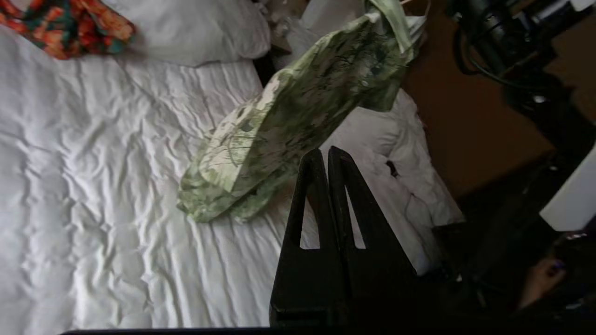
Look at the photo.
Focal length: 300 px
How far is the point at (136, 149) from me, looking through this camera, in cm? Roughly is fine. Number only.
80
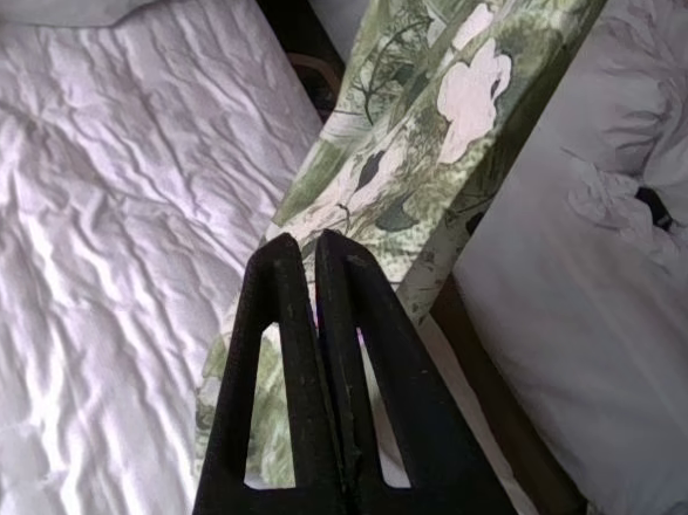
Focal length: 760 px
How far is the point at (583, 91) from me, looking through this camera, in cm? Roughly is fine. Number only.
164
